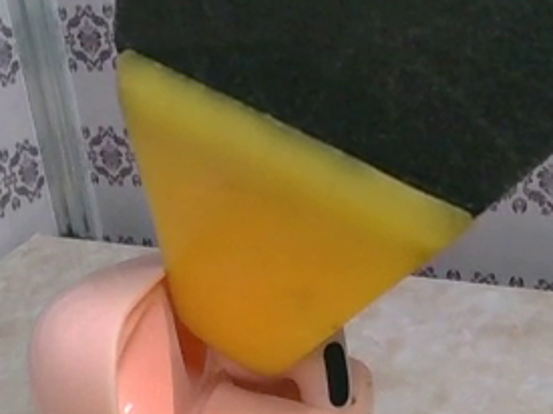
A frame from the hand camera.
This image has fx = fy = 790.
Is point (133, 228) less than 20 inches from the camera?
no
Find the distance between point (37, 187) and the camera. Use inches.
Approximately 35.4 inches.
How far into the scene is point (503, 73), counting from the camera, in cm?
Roughly 6.1 centimeters.
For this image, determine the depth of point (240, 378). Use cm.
Depth: 9.7 centimeters.
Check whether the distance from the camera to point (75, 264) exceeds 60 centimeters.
yes
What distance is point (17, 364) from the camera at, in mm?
Maybe 628 millimeters.
